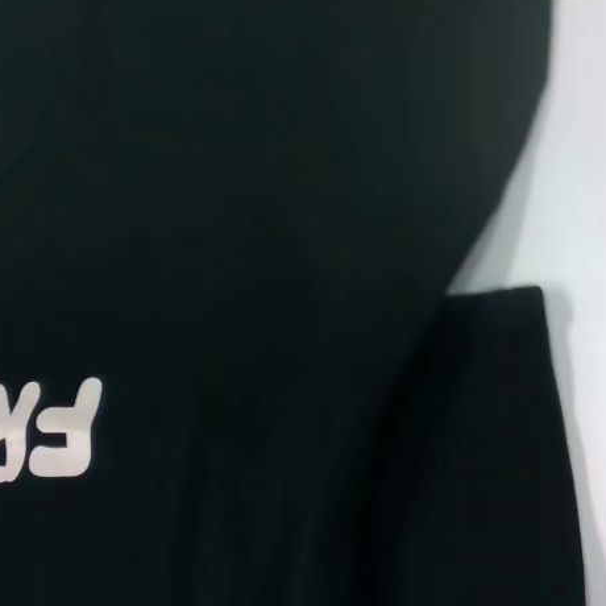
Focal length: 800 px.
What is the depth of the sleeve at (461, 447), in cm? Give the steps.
Actual span ≈ 6.2 cm
Edges: (384, 447), (567, 447)
Span in pixels = 567 - 384 = 183 px
Depth = focal length · actual span / span in pixels = 800 · 6.2 / 183 = 27.1 cm
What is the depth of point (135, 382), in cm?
36.6
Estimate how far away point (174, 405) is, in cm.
35.0
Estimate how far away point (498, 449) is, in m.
0.279
